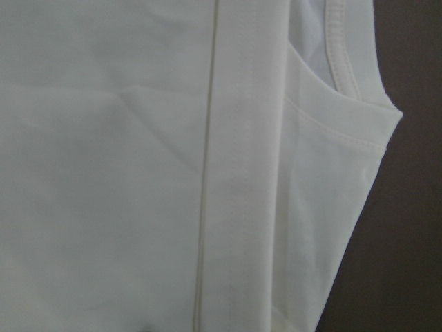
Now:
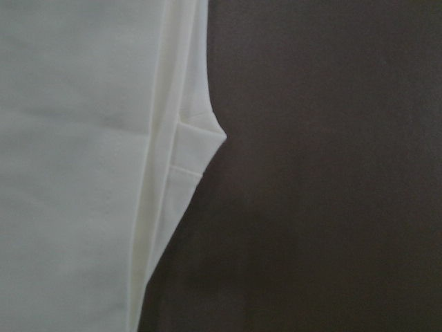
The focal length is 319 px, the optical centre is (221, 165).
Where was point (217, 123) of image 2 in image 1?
[392, 103]
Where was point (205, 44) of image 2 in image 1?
[377, 35]
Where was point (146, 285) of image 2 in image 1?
[347, 246]
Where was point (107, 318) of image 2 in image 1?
[318, 274]
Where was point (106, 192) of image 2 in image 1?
[311, 164]
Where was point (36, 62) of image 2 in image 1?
[252, 60]
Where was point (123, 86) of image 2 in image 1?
[317, 75]
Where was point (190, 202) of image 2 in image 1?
[375, 172]
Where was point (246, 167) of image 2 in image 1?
[420, 140]
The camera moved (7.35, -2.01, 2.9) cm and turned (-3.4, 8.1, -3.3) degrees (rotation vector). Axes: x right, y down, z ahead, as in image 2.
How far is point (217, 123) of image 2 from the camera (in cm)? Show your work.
Same point in image 1: (392, 103)
Lens distortion: small
Without the rotation = (392, 103) rotated by (3.4, -8.1, 3.3) degrees = (343, 96)
Parallax in x = 343 − 217 = 126 px
Pixels from centre = 343 − 221 = 122 px
Depth = (focal length × move right − pixels from centre × move ahead) / parallax = (319 × 7.35 − 122 × 2.9) / 126 = (2344.65 − 353.8) / 126 = 1990.85 / 126 = 15.8 cm
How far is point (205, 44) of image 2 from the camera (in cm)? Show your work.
Same point in image 1: (377, 35)
Lens distortion: small
Without the rotation = (377, 35) rotated by (3.4, -8.1, 3.3) degrees = (335, 28)
Parallax in x = 335 − 205 = 130 px
Pixels from centre = 335 − 221 = 114 px
Depth = (focal length × move right − pixels from centre × move ahead) / parallax = (319 × 7.35 − 114 × 2.9) / 130 = (2344.65 − 330.6) / 130 = 2014.05 / 130 = 15.5 cm
